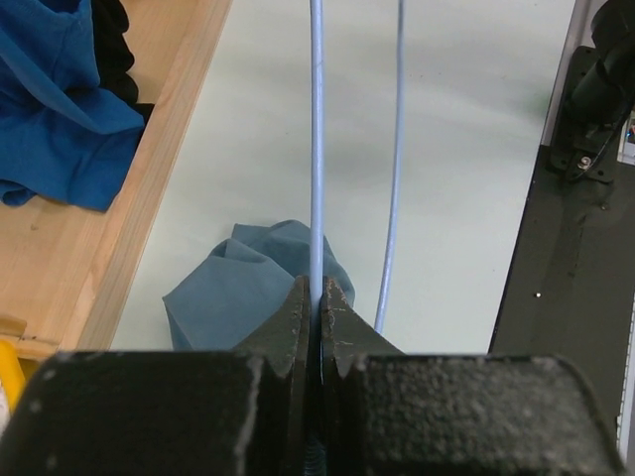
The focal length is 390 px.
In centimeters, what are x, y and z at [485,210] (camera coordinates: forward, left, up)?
(43.4, -18.5, 3.4)

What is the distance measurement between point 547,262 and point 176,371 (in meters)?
0.45

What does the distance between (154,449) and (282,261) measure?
1.155ft

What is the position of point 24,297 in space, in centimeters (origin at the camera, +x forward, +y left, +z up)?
(41.8, 32.4, -6.2)

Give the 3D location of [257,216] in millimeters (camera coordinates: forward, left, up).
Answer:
(446, 73, 28)

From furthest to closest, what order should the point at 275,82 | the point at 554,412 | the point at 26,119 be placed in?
1. the point at 275,82
2. the point at 26,119
3. the point at 554,412

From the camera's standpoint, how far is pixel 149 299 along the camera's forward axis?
0.41 metres

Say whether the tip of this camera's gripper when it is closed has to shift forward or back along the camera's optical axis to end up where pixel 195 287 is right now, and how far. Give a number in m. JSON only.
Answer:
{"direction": "forward", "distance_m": 0.201}

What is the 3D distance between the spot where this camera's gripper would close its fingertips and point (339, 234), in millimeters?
284

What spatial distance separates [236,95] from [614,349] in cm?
51.6

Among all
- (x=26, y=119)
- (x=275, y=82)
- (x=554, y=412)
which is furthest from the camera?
(x=275, y=82)

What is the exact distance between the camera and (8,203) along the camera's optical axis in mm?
450

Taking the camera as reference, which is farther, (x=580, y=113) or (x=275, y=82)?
(x=275, y=82)

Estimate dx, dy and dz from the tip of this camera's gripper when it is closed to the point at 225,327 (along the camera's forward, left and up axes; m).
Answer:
(0.187, 0.081, -0.058)

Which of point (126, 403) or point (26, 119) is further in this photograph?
point (26, 119)

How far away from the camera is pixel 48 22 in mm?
283

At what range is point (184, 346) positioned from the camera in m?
0.35

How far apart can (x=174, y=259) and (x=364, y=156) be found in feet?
0.83

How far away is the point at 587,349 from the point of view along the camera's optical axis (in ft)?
1.21

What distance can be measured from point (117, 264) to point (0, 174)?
0.612ft

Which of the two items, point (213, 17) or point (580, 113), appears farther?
point (213, 17)

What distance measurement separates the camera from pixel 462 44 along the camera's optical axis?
527mm

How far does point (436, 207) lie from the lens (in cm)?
43.8

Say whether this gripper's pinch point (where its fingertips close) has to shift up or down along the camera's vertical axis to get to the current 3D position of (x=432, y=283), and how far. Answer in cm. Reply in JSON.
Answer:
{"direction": "down", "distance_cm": 2.6}

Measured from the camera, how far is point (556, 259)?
1.334ft

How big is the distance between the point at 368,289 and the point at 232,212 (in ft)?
0.59

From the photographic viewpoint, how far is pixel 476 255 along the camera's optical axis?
41.5cm
